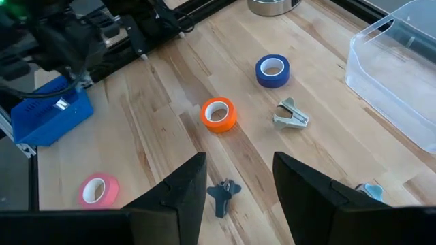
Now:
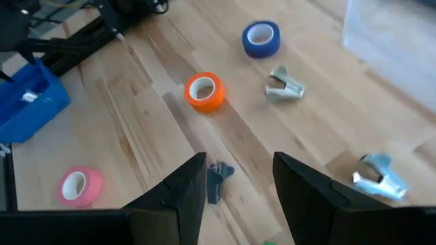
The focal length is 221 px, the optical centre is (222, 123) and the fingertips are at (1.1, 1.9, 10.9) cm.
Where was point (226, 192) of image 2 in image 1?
[232, 207]
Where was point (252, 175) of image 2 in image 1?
[256, 194]
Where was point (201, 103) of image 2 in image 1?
[215, 125]
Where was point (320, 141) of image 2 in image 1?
[320, 168]
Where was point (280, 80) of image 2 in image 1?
[287, 110]
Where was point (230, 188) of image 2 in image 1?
[236, 204]
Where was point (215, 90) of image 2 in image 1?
[228, 114]
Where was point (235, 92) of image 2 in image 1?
[245, 117]
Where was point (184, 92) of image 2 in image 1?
[200, 113]
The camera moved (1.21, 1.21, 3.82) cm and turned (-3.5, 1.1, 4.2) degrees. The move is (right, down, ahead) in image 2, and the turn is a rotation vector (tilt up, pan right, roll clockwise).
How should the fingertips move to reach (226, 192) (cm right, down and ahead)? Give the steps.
Same point in image 1: (232, 207)
Lens distortion: small
Corrected for the turn = (232, 207) rotated by (3.5, -1.1, -4.2) degrees = (233, 191)
Shift in x = 233 − 226 = 7 px, too small to triangulate
Depth ≈ 30.1 cm
Right of the camera = (x − centre x) × depth ÷ focal length = (226 − 222) × 30.1 ÷ 221 = 0.5 cm
Down from the camera = (y − centre y) × depth ÷ focal length = (192 − 123) × 30.1 ÷ 221 = 9.4 cm
From the fingertips = (right, down, depth) − fingertips = (0.5, 9.4, 30.1) − (1.1, 1.9, 10.9) = (-0.6, 7.5, 19.2) cm
Between the fingers? no
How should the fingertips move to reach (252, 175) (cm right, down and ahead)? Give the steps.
Same point in image 1: (256, 194)
Lens distortion: small
Corrected for the turn = (256, 194) rotated by (3.5, -1.1, -4.2) degrees = (256, 177)
Shift in x = 256 − 252 = 4 px, too small to triangulate
Depth ≈ 30.1 cm
Right of the camera = (x − centre x) × depth ÷ focal length = (252 − 222) × 30.1 ÷ 221 = 4.1 cm
Down from the camera = (y − centre y) × depth ÷ focal length = (175 − 123) × 30.1 ÷ 221 = 7.1 cm
From the fingertips = (right, down, depth) − fingertips = (4.1, 7.1, 30.1) − (1.1, 1.9, 10.9) = (3.0, 5.2, 19.2) cm
Between the fingers? no
